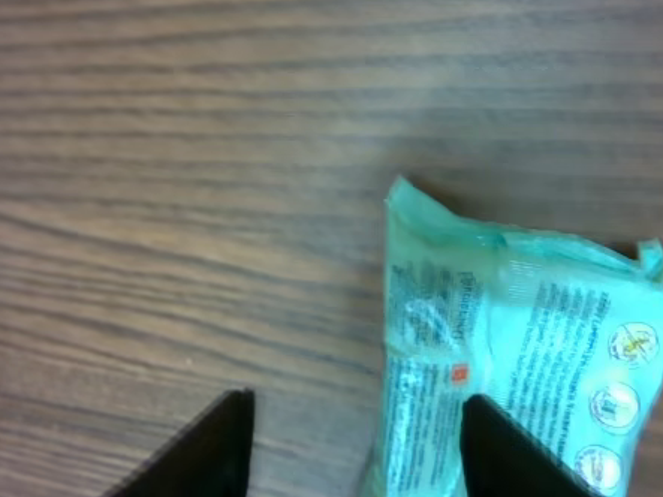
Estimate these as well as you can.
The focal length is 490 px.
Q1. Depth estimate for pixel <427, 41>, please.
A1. 14.4 cm.

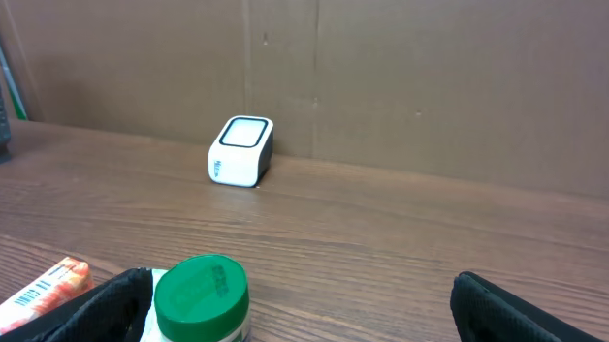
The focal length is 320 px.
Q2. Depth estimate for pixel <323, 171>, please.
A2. 59.8 cm.

